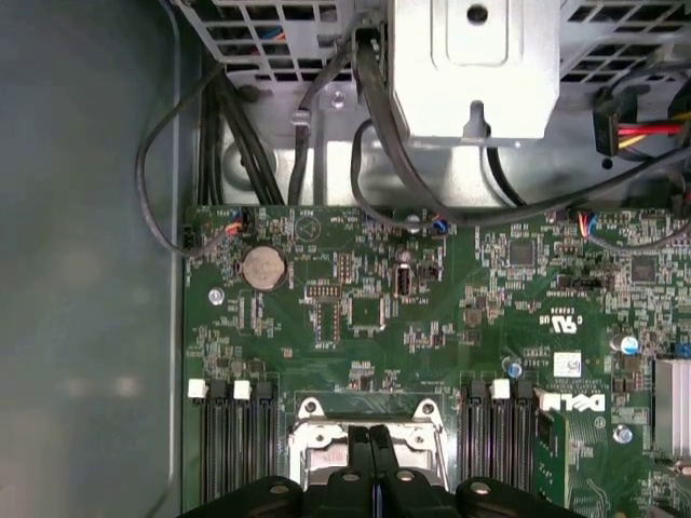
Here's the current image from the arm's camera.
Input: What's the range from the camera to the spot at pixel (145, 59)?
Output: The spot at pixel (145, 59) sits about 6.8 inches away.
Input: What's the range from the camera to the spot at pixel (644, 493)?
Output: The spot at pixel (644, 493) sits about 7.9 inches away.
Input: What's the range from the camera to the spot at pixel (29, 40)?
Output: The spot at pixel (29, 40) sits about 4.4 inches away.
